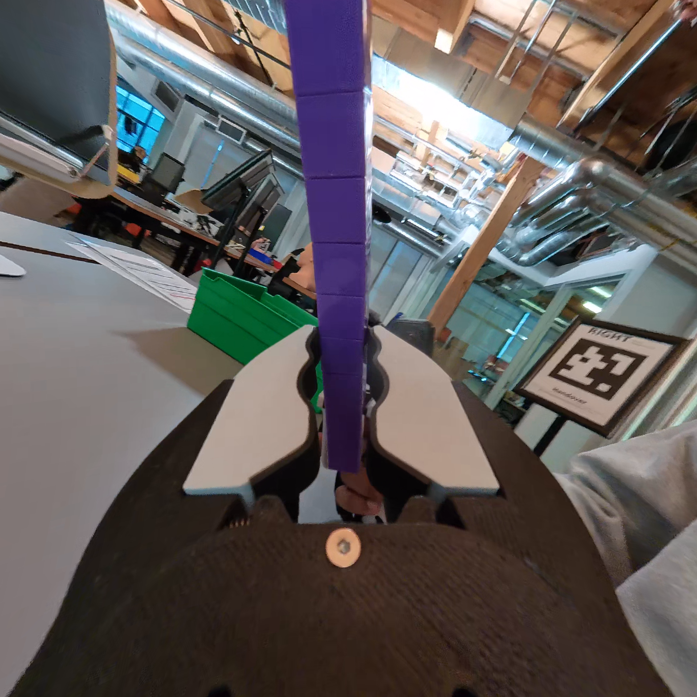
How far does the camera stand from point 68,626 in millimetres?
45

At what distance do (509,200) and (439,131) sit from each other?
167.7 cm

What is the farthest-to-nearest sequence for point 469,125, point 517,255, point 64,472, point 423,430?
point 517,255, point 469,125, point 64,472, point 423,430

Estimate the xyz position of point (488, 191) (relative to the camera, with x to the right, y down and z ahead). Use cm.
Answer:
(187.2, -209.5, 390.1)

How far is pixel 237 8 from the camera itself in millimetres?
2564

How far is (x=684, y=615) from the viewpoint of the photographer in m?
0.207

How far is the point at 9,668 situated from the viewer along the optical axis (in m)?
0.105

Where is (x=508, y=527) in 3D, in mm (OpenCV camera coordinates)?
(31, 35, 56)

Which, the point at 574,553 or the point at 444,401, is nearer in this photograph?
the point at 574,553

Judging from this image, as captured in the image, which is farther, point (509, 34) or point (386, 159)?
point (386, 159)

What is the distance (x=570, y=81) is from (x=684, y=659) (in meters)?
3.814

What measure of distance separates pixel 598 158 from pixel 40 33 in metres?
2.845

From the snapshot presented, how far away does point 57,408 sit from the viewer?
8.35 inches

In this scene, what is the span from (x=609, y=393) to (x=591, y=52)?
10.185 ft

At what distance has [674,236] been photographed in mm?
2115

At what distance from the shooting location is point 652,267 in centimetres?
250.2

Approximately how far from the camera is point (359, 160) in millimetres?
87

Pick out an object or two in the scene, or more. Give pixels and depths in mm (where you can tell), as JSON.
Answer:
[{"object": "long purple bar", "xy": [335, 211], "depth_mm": 96}, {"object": "framed marker sign", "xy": [599, 373], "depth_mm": 754}, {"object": "green bin", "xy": [233, 320], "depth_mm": 454}, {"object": "paper sheet", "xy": [143, 271]}, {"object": "grey table", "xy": [75, 339], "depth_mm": 298}]
